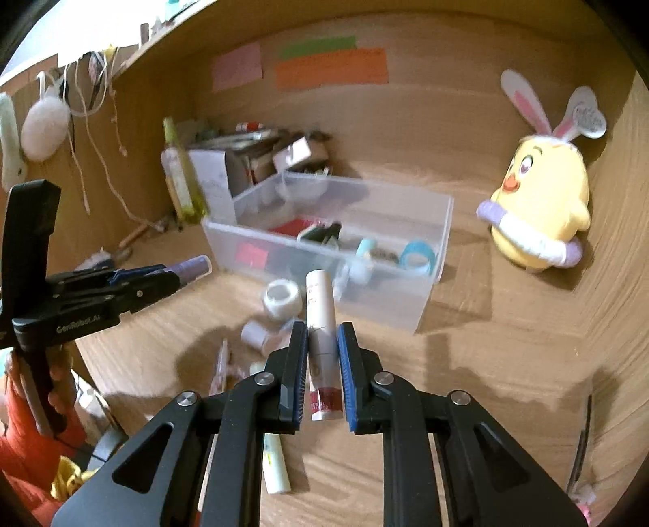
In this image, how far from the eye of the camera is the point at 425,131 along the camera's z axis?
0.327 metres

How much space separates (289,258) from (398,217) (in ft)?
0.547

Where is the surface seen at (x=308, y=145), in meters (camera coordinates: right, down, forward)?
(-0.017, -0.200, 0.368)

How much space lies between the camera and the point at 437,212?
0.281 m

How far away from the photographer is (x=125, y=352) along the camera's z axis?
0.217 metres

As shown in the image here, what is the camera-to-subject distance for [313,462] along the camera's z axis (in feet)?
0.450

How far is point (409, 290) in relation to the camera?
183mm

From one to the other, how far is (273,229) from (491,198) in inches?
14.12

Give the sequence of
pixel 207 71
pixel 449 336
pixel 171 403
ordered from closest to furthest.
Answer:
1. pixel 171 403
2. pixel 449 336
3. pixel 207 71

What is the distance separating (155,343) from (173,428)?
23.1 centimetres

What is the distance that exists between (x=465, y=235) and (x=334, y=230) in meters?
0.200

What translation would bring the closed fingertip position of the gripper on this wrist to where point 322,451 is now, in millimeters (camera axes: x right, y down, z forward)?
(1, 91, 14)

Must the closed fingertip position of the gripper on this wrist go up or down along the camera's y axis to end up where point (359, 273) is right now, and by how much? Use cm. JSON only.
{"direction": "up", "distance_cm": 3.4}

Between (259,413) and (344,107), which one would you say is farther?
(344,107)

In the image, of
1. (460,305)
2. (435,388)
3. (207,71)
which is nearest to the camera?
(435,388)

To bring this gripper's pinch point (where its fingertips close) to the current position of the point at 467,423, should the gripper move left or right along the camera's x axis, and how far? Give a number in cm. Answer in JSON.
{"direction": "right", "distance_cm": 4.2}

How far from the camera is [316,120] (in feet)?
1.298

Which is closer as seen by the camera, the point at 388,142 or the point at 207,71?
the point at 388,142

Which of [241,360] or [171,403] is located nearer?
[171,403]

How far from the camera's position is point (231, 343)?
22.8 cm

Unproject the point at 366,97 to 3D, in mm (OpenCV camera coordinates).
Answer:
(76, -280, 333)

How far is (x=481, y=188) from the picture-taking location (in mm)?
335

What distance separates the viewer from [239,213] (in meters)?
0.310

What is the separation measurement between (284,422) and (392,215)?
0.981 feet

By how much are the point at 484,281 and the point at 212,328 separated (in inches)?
12.20

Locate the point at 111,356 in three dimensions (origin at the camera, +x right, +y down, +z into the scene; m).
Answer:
(-0.252, 0.105, 0.212)

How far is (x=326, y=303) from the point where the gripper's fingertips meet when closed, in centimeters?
1.9
